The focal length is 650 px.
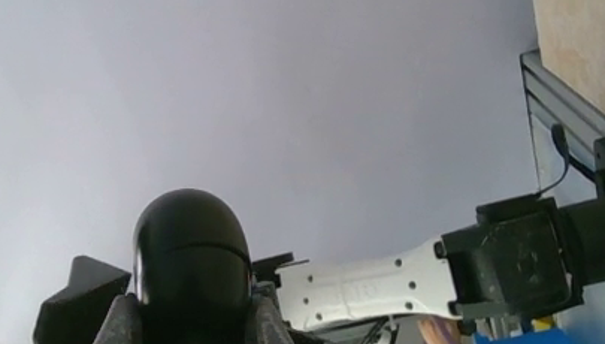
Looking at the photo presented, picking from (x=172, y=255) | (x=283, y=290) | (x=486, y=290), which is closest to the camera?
(x=172, y=255)

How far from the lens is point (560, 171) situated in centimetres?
72.6

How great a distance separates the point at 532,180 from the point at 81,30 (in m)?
0.574

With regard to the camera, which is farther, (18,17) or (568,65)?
(18,17)

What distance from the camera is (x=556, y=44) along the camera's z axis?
25.64 inches

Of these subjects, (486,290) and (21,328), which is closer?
(486,290)

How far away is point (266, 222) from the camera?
2.789 feet

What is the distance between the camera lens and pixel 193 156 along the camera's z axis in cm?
80.7

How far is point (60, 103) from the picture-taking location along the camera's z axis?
77.2 centimetres

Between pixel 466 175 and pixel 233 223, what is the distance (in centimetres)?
72.2

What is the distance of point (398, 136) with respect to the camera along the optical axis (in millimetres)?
806

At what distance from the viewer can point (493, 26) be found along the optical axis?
0.754 meters

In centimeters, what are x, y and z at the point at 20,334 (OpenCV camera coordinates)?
(-42.7, 24.5, 92.0)

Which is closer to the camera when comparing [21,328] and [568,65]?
[568,65]

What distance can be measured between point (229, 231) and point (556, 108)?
0.619m

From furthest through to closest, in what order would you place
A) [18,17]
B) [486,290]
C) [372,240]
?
[372,240]
[18,17]
[486,290]

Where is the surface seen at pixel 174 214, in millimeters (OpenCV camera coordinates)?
(-28, 9, 137)

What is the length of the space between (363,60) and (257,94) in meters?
0.128

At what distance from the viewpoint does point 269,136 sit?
2.625 feet

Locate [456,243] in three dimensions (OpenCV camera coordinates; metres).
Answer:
(0.113, 0.054, 0.500)

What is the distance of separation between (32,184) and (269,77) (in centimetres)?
34.4

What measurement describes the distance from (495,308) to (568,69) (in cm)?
27.1

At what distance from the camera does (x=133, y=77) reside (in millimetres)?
762
